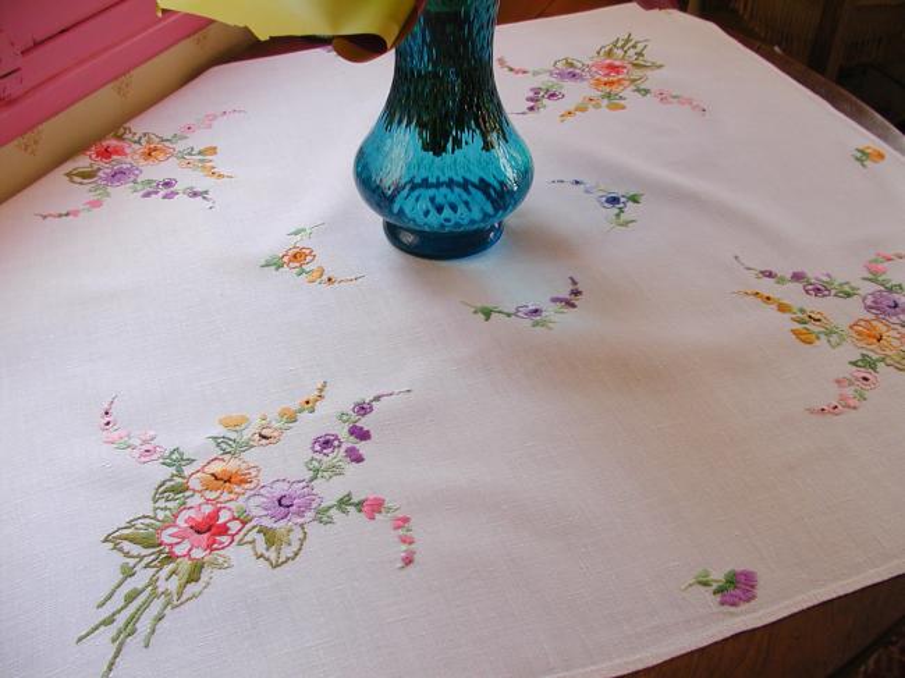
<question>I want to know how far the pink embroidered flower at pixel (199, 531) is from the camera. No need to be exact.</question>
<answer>0.81 m</answer>
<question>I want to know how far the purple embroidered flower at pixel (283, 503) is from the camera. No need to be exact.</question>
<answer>0.83 m</answer>
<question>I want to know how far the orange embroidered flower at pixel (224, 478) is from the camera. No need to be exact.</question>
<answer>0.84 m</answer>
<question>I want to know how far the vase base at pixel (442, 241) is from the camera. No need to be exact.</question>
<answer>1.01 m</answer>
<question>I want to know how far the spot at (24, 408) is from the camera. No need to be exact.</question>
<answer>0.88 m</answer>
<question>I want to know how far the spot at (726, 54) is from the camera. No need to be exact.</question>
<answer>1.28 m</answer>
